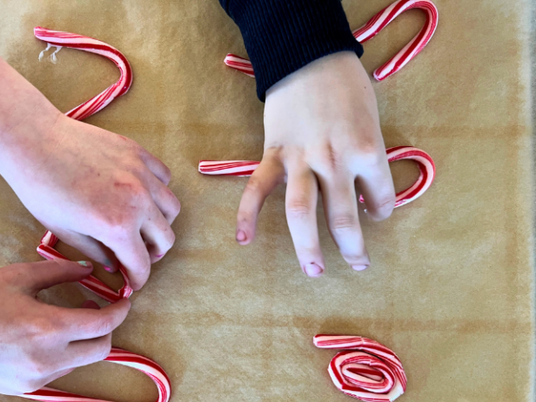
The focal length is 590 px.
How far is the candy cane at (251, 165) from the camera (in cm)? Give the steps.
Edges: (200, 173), (431, 156)
Physical size ≈ 14.9 cm
Size in the image = sqrt((431 - 200)^2 + (173 - 156)^2) = 232 px
Depth = focal length * physical size / size in the image = 590 * 14.9 / 232 = 37.9 cm
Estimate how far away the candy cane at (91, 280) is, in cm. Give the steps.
Edges: (40, 241), (132, 292)
Physical size ≈ 6.8 cm
Size in the image = sqrt((132 - 40)^2 + (292 - 241)^2) = 105 px
Depth = focal length * physical size / size in the image = 590 * 6.8 / 105 = 38.2 cm
